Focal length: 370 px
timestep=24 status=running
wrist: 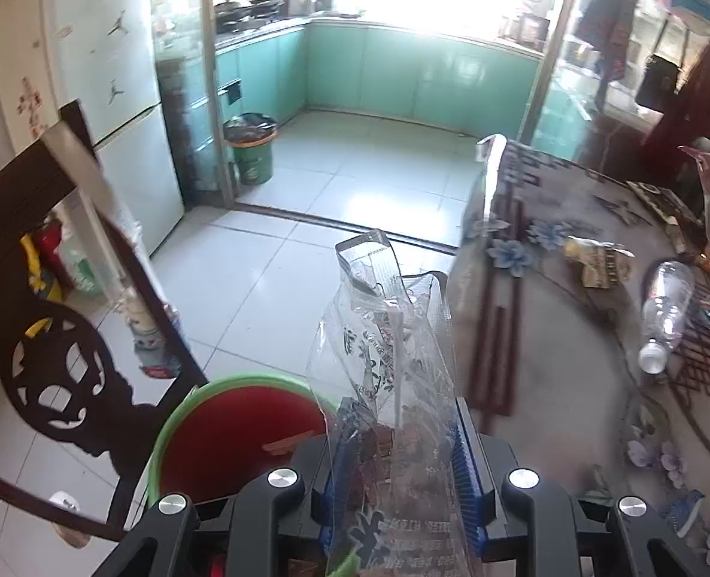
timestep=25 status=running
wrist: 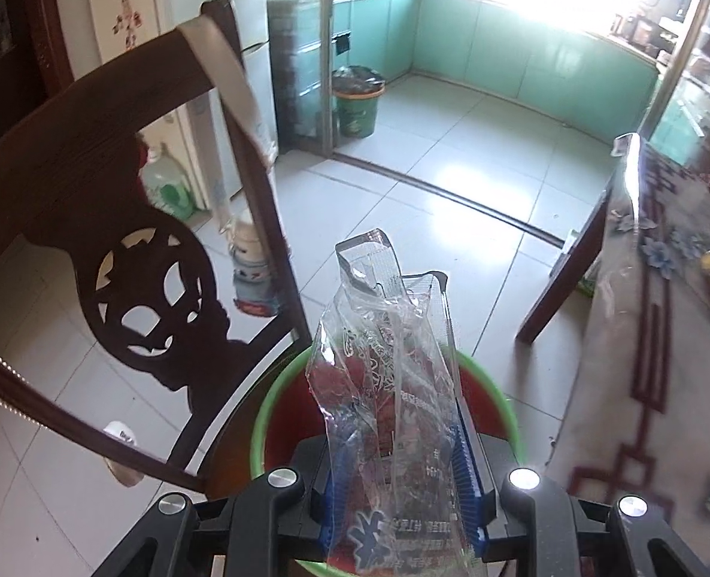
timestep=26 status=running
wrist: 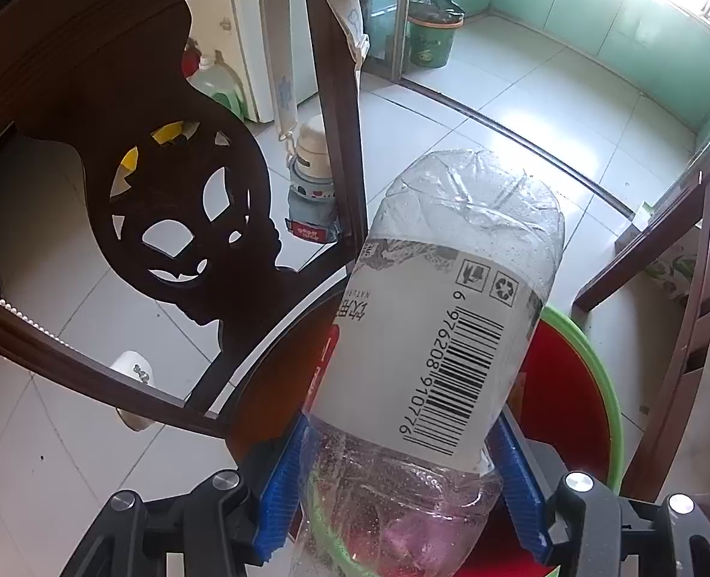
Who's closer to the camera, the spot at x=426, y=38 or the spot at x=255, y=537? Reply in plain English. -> Out of the spot at x=426, y=38 and the spot at x=255, y=537, closest to the camera is the spot at x=255, y=537.
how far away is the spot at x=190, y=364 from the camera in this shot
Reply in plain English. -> Measured from the camera, the spot at x=190, y=364 is 37 in away.
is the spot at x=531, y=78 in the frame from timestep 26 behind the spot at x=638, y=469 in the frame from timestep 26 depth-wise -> Yes
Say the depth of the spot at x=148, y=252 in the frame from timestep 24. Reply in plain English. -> The camera is separated from the spot at x=148, y=252 in the frame from timestep 24 by 59 in.
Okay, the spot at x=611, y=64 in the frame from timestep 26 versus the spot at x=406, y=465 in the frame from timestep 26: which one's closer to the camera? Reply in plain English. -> Measured from the camera, the closer of the spot at x=611, y=64 in the frame from timestep 26 and the spot at x=406, y=465 in the frame from timestep 26 is the spot at x=406, y=465 in the frame from timestep 26.
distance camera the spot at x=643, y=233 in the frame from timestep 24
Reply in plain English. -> The camera sees the spot at x=643, y=233 in the frame from timestep 24 at a depth of 19 in.
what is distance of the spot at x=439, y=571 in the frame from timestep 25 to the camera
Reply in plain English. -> In camera coordinates, the spot at x=439, y=571 in the frame from timestep 25 has a depth of 3 in.
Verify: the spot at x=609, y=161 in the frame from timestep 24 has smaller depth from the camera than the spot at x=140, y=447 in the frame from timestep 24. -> No
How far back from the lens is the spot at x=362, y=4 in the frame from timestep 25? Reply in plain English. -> The camera sees the spot at x=362, y=4 in the frame from timestep 25 at a depth of 62 in.
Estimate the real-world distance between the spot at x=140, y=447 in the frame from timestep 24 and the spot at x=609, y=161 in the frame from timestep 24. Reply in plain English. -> The 3D distance between the spot at x=140, y=447 in the frame from timestep 24 and the spot at x=609, y=161 in the frame from timestep 24 comes to 57 in.
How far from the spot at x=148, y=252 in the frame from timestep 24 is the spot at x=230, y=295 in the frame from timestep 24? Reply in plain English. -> The spot at x=148, y=252 in the frame from timestep 24 lies at a distance from the spot at x=230, y=295 in the frame from timestep 24 of about 21 in.
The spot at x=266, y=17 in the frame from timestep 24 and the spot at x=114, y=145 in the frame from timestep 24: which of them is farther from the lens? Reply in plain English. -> As for the spot at x=266, y=17 in the frame from timestep 24 and the spot at x=114, y=145 in the frame from timestep 24, the farther away is the spot at x=266, y=17 in the frame from timestep 24.
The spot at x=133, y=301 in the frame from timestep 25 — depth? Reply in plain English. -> Along the camera's viewing axis, the spot at x=133, y=301 in the frame from timestep 25 is 13 in out.
